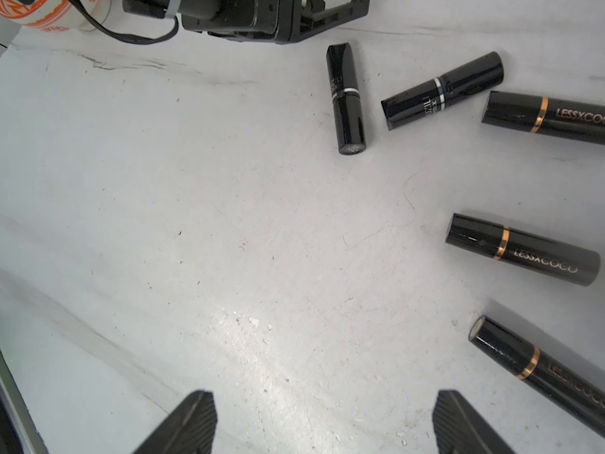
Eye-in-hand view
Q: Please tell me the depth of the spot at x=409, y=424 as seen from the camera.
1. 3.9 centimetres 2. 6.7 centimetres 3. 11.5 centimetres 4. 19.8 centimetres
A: 4.
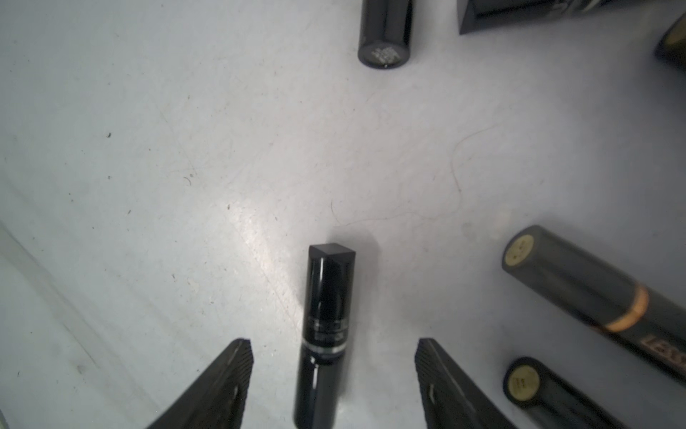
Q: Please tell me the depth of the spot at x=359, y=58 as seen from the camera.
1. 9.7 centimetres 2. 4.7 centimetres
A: 1.
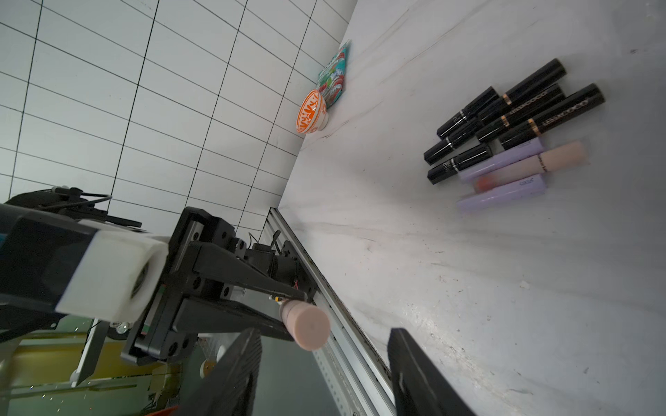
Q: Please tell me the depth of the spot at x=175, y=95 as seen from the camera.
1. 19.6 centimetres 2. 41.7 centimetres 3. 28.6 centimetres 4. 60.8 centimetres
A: 4.
